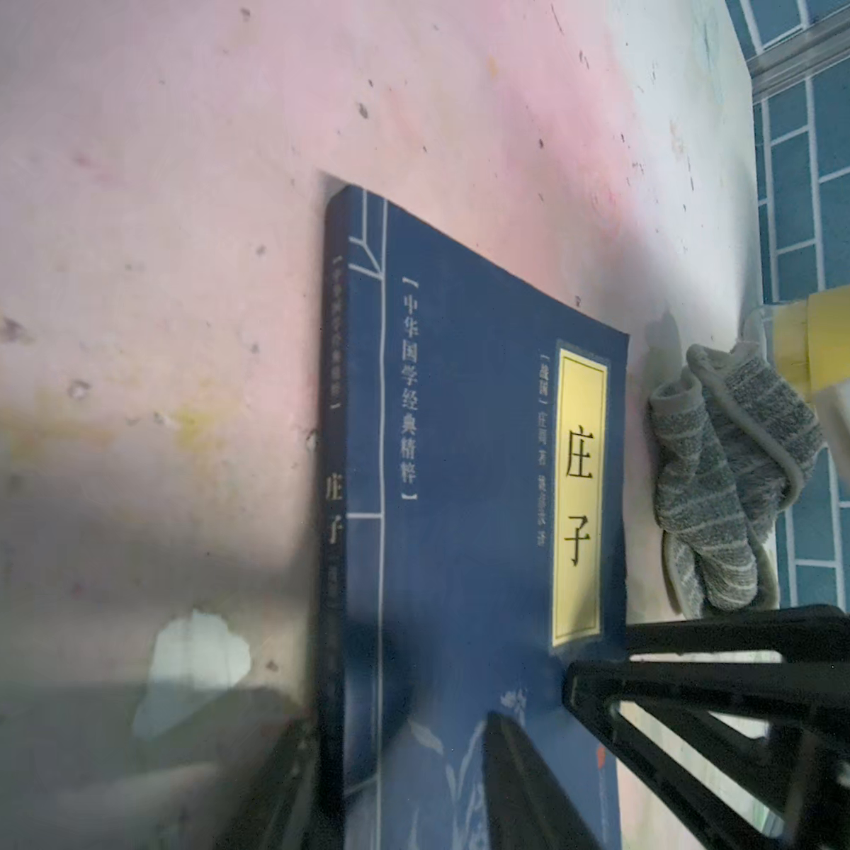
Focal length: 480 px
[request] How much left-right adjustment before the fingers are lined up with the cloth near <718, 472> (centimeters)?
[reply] 16.5 cm to the right
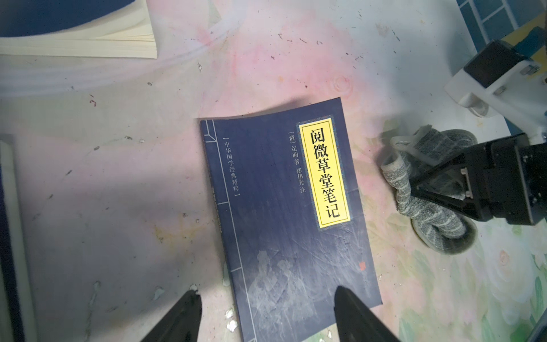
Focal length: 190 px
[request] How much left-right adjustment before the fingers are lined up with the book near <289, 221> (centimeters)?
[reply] 1.9 cm to the right
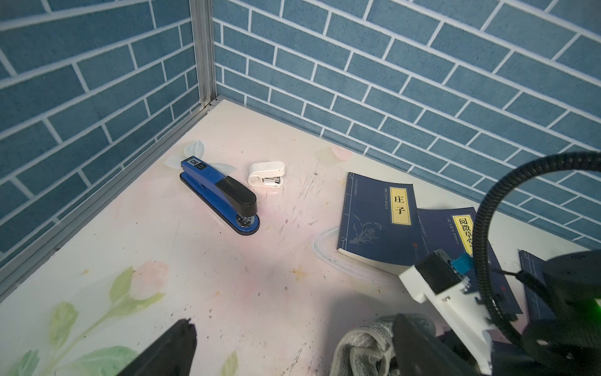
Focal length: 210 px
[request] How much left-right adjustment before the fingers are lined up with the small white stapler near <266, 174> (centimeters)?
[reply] 4.7 cm to the left
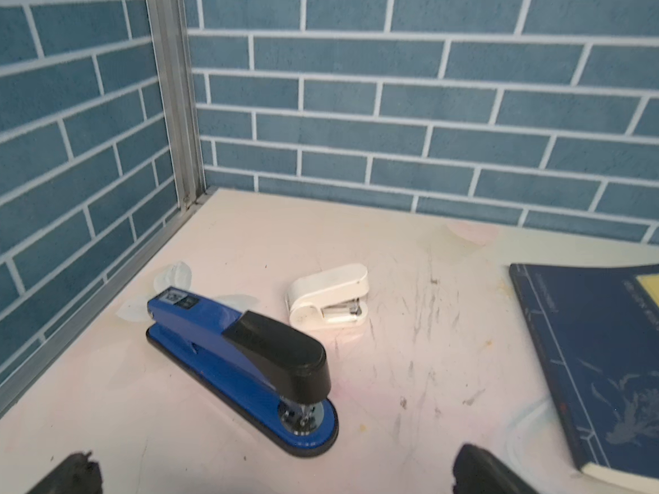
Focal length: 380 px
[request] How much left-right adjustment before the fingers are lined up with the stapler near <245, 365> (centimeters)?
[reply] 1.8 cm to the left
